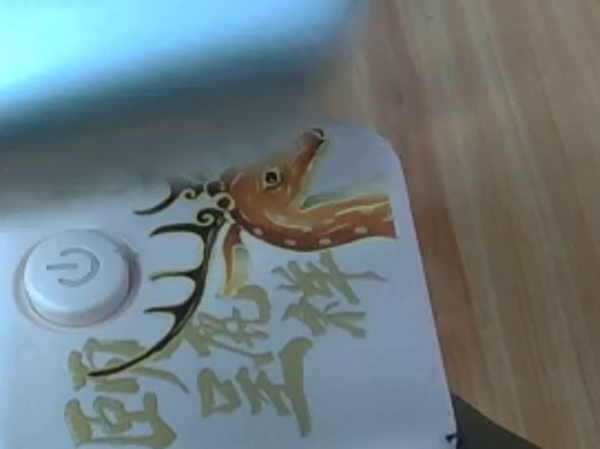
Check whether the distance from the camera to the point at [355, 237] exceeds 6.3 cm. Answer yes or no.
Yes
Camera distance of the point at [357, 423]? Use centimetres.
Close to 9.3 cm.
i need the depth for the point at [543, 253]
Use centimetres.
I'd estimate 25.2 cm.
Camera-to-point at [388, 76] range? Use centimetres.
I'd estimate 27.6 cm.
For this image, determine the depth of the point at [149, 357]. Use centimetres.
About 9.5 cm.
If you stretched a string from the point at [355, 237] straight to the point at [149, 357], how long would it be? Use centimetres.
Somewhere around 3.0 cm.
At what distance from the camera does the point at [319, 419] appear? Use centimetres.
9.3 cm, roughly.
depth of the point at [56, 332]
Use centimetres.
The depth is 9.5 cm.
